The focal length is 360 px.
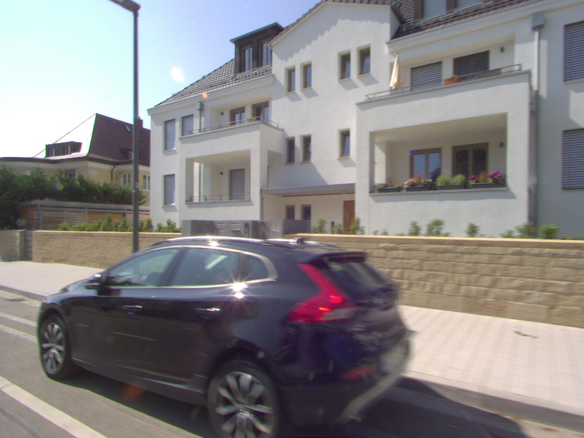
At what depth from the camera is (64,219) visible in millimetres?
18729

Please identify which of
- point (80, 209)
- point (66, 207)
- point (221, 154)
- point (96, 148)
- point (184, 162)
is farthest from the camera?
point (96, 148)

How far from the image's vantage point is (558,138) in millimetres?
10026

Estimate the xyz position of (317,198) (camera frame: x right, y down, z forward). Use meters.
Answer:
(1.08, -0.82, 14.85)

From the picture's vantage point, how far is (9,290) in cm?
941

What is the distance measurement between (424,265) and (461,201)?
466 centimetres

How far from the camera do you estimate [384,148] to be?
43.2 ft

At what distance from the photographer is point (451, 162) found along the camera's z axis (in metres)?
12.2

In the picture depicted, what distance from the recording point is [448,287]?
6193 mm

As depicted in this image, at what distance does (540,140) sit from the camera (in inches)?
401

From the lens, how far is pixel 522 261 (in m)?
5.55

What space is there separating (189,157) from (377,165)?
9.04 metres

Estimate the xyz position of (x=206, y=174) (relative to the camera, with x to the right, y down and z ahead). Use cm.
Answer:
(-435, -219, 1882)

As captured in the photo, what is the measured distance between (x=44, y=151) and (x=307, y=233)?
37.6m

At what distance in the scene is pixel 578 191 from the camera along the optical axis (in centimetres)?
973

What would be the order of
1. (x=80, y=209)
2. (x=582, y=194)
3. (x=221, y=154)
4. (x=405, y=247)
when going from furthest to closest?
1. (x=80, y=209)
2. (x=221, y=154)
3. (x=582, y=194)
4. (x=405, y=247)

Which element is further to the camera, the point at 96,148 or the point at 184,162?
the point at 96,148

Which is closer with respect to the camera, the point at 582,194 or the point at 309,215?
the point at 582,194

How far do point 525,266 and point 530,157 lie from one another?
642cm

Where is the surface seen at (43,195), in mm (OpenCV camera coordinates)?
(-13584, -1206, 20609)

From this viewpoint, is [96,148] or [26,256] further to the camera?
[96,148]

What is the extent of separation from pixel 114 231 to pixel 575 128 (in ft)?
48.3

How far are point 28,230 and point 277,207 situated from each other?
37.4 feet
